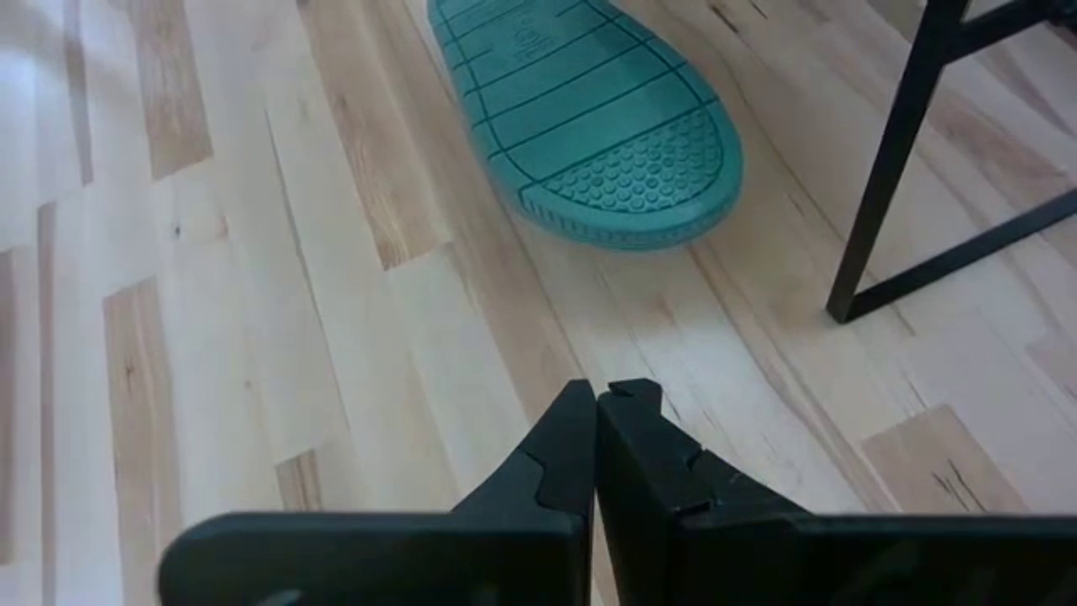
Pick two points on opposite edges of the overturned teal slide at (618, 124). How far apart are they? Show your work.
True span ≈ 12.1 cm
Edge pixels: (466, 124), (732, 124)
Apparent span = 732 - 466 = 266 px
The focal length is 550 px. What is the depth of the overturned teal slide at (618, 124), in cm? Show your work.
Distance = focal length · true span / apparent span = 550 · 12.1 / 266 = 25.0 cm
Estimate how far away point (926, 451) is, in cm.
23.8
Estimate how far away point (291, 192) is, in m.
0.353
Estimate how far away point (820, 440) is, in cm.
24.7
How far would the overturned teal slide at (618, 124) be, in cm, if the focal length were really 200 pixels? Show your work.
Distance = focal length · true span / apparent span = 200 · 12.1 / 266 = 9.1 cm
